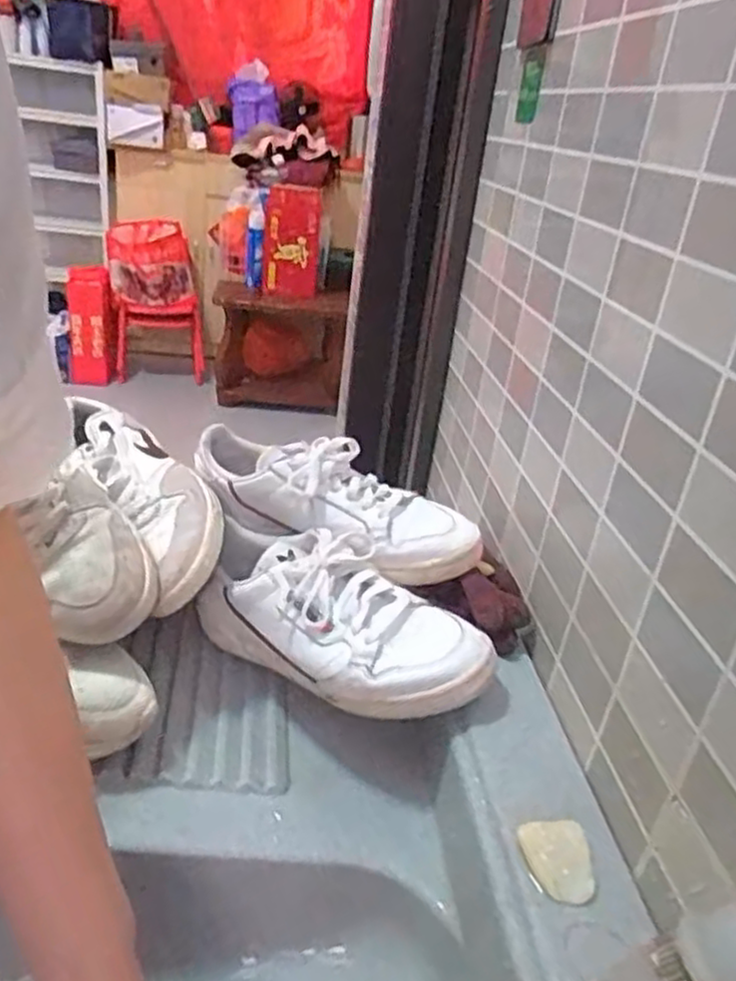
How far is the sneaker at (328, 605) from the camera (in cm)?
56.1
